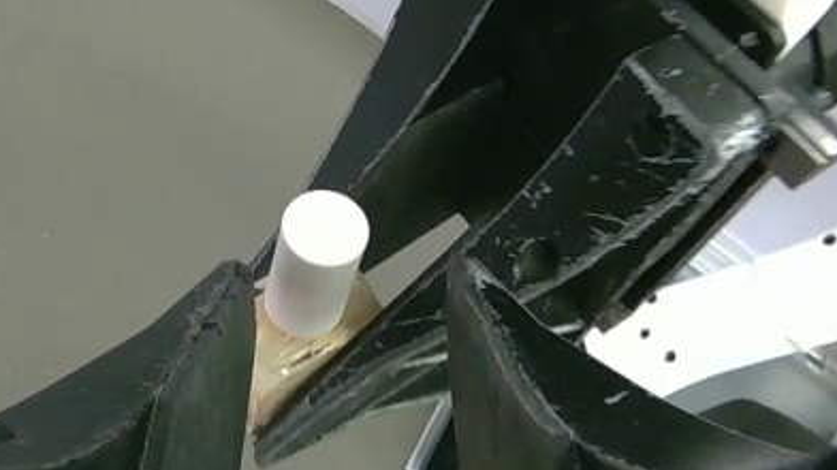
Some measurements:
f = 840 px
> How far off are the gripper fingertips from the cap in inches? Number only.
0.3
